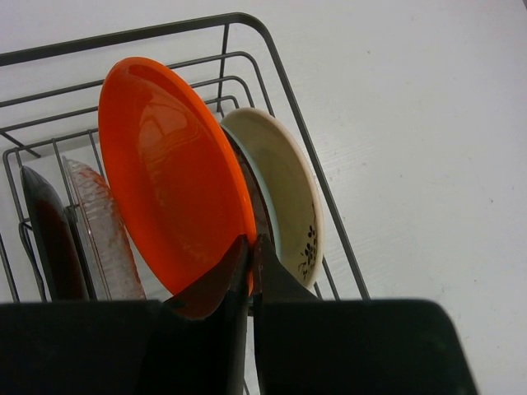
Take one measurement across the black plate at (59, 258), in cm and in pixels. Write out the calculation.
Actual span ≈ 1.8 cm
Edges: (34, 238), (69, 229)
Span in pixels = √((69 - 34)² + (238 - 229)²) = 36 px
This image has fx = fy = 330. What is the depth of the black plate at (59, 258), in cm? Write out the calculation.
Distance from the camera = focal length × actual span / span in pixels = 330 × 1.8 / 36 = 16.5 cm
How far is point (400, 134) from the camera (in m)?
0.378
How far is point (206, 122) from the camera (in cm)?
13.1
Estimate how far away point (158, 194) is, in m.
0.205
